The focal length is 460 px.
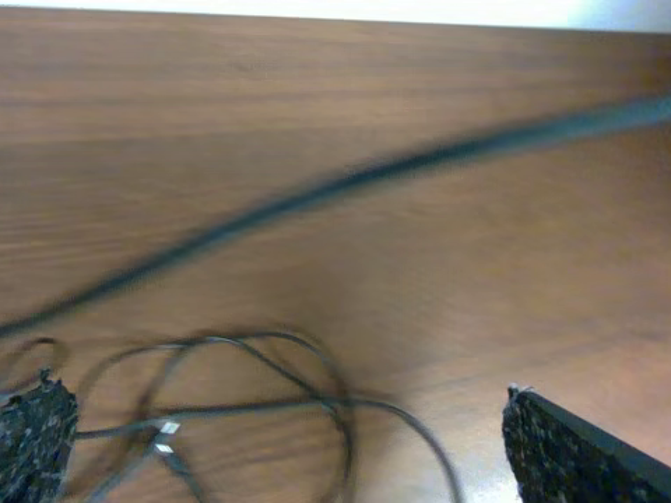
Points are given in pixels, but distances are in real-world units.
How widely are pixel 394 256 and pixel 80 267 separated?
0.249 metres

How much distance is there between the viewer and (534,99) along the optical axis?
566 millimetres

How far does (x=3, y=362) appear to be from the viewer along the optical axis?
0.265 metres

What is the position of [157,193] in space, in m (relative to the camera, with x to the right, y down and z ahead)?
(-0.140, -0.046, 0.346)

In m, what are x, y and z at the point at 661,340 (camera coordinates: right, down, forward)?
(0.321, 0.088, 0.471)

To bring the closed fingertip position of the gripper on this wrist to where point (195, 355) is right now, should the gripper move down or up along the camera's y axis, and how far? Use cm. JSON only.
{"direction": "down", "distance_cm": 3.8}

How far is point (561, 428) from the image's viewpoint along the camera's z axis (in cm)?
8.5

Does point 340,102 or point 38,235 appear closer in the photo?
point 38,235

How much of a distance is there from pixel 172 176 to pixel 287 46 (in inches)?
7.85

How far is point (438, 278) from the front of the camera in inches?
16.00

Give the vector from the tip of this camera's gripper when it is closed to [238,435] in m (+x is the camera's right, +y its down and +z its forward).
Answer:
(-0.056, 0.088, 0.202)

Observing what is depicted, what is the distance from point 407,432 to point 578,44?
600 mm

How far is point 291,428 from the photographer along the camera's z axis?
1.021ft

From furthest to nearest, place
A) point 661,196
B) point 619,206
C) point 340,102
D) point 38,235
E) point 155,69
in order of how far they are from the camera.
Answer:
point 661,196 > point 619,206 > point 340,102 > point 155,69 > point 38,235

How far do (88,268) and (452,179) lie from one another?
33.9 cm

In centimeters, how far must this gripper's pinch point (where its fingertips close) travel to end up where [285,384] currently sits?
23.7

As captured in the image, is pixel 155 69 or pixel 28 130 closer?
pixel 28 130

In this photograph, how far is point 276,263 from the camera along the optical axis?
0.358 meters

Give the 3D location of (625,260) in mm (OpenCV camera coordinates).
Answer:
(305, 10, 501)

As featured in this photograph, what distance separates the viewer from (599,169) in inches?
21.75

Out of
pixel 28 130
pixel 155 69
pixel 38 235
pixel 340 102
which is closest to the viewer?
pixel 38 235

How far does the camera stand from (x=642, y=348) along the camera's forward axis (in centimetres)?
45.6

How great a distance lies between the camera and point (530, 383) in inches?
15.56

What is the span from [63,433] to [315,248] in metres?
0.295

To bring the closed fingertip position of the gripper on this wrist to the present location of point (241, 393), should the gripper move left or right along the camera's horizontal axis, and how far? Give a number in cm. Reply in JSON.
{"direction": "left", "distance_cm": 5.7}

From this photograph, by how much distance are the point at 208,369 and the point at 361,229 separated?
0.174m

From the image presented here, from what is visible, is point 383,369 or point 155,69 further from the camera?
point 155,69
